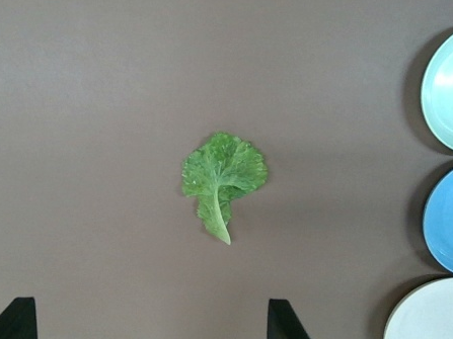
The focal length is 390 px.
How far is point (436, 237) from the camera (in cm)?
62.1
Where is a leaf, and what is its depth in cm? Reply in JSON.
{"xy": [224, 169], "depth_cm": 60.7}
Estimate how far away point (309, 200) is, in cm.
63.1
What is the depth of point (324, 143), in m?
0.615
